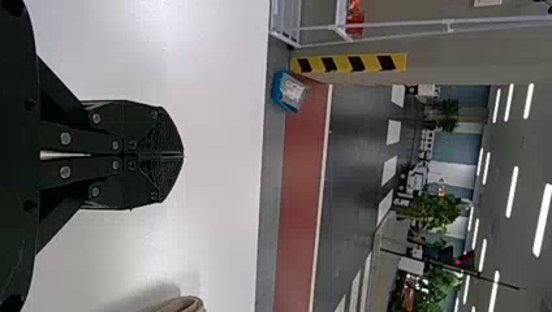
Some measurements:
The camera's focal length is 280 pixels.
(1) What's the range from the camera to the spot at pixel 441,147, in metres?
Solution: The spot at pixel 441,147 sits about 12.21 m away.
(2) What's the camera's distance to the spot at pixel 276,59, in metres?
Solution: Approximately 1.94 m.
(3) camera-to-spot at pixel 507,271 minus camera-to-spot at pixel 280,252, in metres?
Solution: Approximately 3.70 m.
